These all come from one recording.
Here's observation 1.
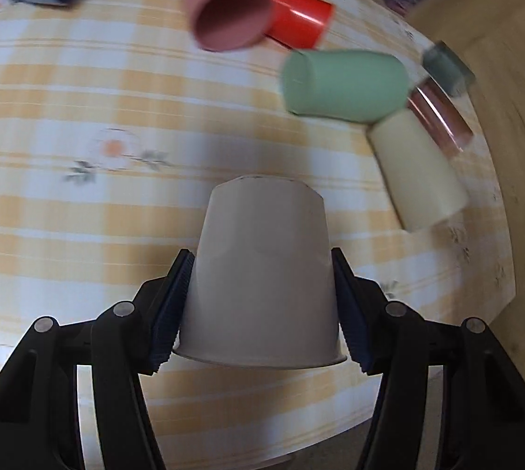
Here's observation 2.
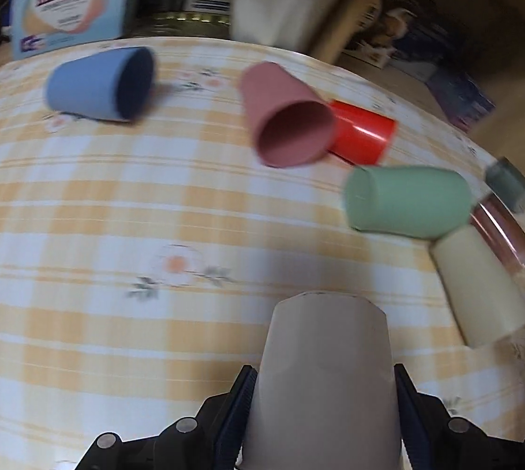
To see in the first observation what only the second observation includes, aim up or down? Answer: Up
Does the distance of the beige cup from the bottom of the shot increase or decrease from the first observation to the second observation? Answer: Decrease
